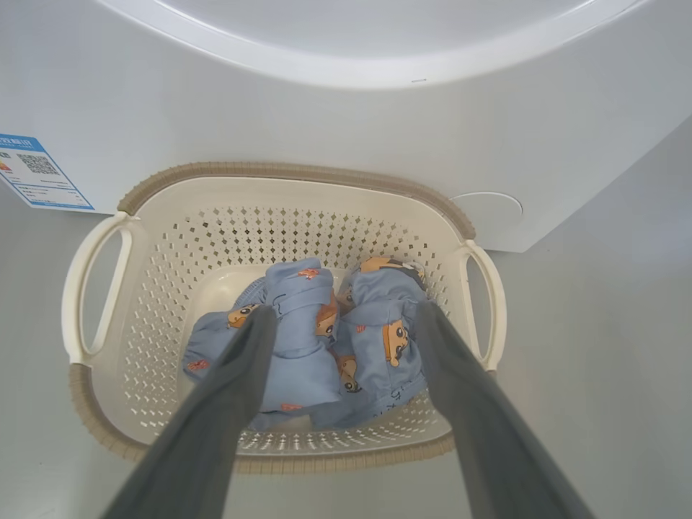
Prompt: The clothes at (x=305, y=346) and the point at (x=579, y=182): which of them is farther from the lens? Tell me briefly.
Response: The point at (x=579, y=182) is further.

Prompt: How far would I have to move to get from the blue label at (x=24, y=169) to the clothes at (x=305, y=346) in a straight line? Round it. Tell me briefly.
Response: Roughly 12 inches in a straight line.

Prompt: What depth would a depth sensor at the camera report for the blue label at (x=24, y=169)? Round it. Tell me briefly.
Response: Roughly 12 inches from the viewpoint.

